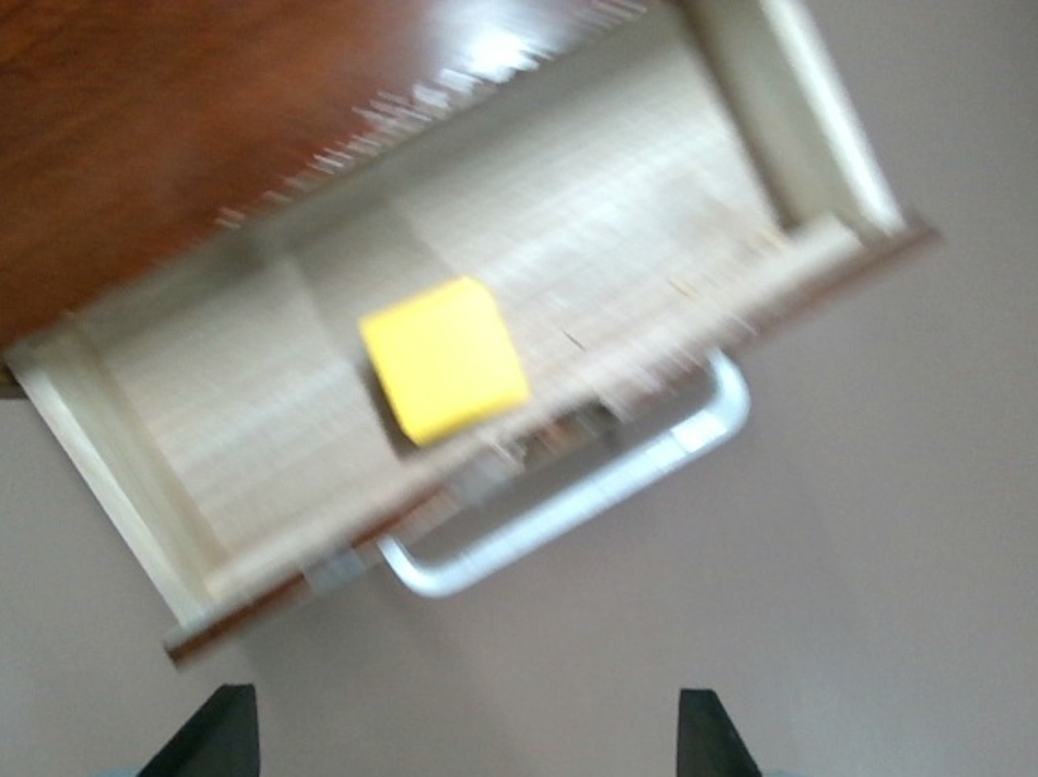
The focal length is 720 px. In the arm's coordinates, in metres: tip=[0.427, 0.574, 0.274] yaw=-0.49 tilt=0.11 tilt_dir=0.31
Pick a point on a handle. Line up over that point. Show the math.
Handle: at (716, 420)
Spot straight below the gripper: (469, 580)
Offset right in the image ≈ 0.105 m
Offset up in the image ≈ 0.064 m
Image right, in the arm's axes = (cos(yaw), sin(yaw)) = (cos(-0.49), sin(-0.49)) = (0.882, -0.471)
Image up, in the arm's axes = (-sin(yaw), cos(yaw)) = (0.471, 0.882)
Move = offset right · image right + offset up · image up = 0.105 · (0.882, -0.471) + 0.064 · (0.471, 0.882) = (0.123, 0.007) m
Target = tip + move = (0.427, 0.574) + (0.123, 0.007) = (0.550, 0.581) m
Length of the move = √(0.123² + 0.007²) = 0.123 m
Lined up before moving (within 0.02 m)? 0.123 ≥ 0.02, so no
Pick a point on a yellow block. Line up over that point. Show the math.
Yellow block: at (441, 350)
Spot straight below the gripper: (469, 580)
Offset right in the image ≈ -0.010 m
Offset up in the image ≈ 0.092 m
Image right, in the arm's axes = (cos(yaw), sin(yaw)) = (cos(-0.49), sin(-0.49)) = (0.882, -0.471)
Image up, in the arm's axes = (-sin(yaw), cos(yaw)) = (0.471, 0.882)
Move = offset right · image right + offset up · image up = -0.010 · (0.882, -0.471) + 0.092 · (0.471, 0.882) = (0.035, 0.086) m
Target = tip + move = (0.427, 0.574) + (0.035, 0.086) = (0.462, 0.660) m
Length of the move = √(0.035² + 0.086²) = 0.093 m
Lined up before moving (within 0.02 m)? 0.093 ≥ 0.02, so no
